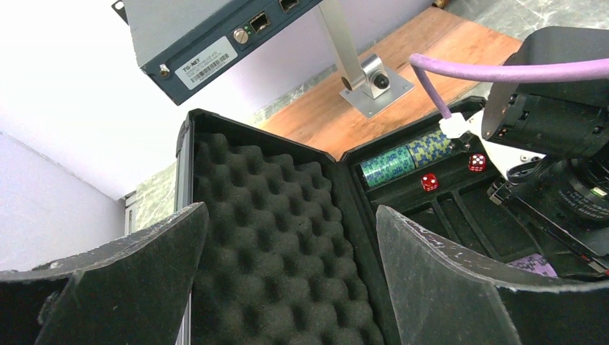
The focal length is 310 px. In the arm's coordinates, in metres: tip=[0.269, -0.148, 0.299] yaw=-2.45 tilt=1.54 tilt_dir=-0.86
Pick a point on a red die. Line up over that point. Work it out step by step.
Red die: at (428, 180)
Spot straight below the gripper: (376, 318)
Error right in the image ≈ 0.087 m
Error up in the image ≈ 0.171 m
Image right, in the arm's axes = (cos(yaw), sin(yaw)) = (cos(-2.45), sin(-2.45)) = (-0.770, -0.638)
Image up, in the arm's axes = (-sin(yaw), cos(yaw)) = (0.638, -0.770)
Move = error right * image right + error up * image up = 0.087 * (-0.770, -0.638) + 0.171 * (0.638, -0.770) = (0.042, -0.187) m
Goal = tip + move = (0.269, -0.148) + (0.042, -0.187) = (0.311, -0.335) m
Length of the move = sqrt(0.042^2 + (-0.187)^2) = 0.192 m
Lined up already (within 0.02 m)? 0.192 >= 0.02, so no
